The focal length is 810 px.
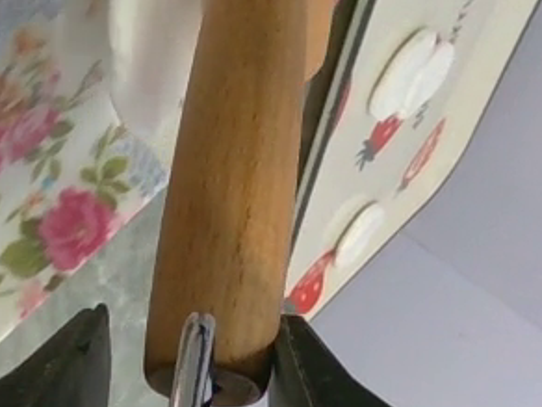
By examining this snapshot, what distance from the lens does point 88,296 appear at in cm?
30.0

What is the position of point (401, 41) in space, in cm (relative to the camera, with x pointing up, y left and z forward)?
(8.1, -6.5, 41.2)

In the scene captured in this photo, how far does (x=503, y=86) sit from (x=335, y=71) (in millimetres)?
344

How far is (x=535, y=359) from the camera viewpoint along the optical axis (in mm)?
747

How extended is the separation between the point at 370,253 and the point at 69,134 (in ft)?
1.422

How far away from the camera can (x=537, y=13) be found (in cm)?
60.7

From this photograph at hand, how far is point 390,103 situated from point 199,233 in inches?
12.57

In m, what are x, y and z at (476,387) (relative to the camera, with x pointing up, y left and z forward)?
(-0.162, -0.179, 0.716)

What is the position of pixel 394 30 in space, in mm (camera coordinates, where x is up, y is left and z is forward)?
(83, -58, 393)

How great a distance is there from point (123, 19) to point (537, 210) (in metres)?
0.580

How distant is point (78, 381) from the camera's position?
117mm

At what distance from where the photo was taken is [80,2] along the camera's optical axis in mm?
191

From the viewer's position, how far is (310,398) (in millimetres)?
97

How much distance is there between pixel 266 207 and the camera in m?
0.142

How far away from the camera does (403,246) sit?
2.649 feet

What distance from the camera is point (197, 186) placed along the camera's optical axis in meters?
0.141

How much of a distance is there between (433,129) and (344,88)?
0.876ft
